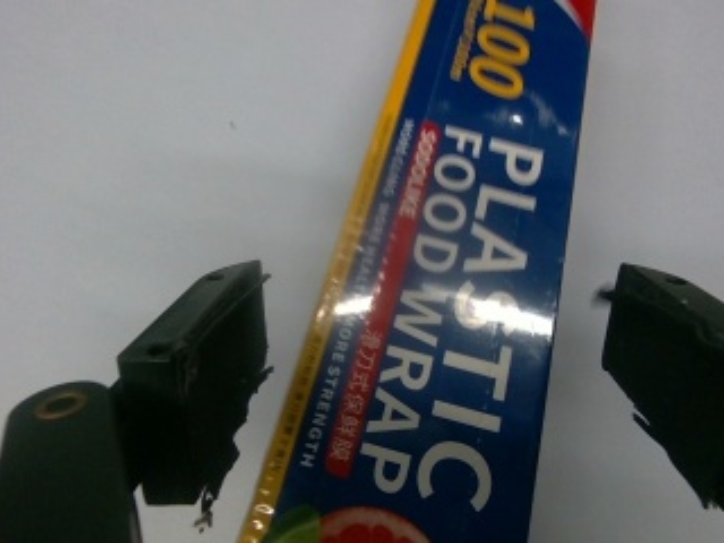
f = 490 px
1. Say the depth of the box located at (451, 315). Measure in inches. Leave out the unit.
4.3
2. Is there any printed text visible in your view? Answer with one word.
Yes
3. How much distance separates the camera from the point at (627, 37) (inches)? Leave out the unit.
8.4
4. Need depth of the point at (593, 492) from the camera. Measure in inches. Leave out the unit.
5.6
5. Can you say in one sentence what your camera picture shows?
A mostly blue box of plastic food wrap lies on a plain, pale surface between my dark gripper fingers.
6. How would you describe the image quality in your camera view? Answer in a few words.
Slightly blurry, with some glare
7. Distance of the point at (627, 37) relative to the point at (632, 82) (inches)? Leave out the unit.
1.0
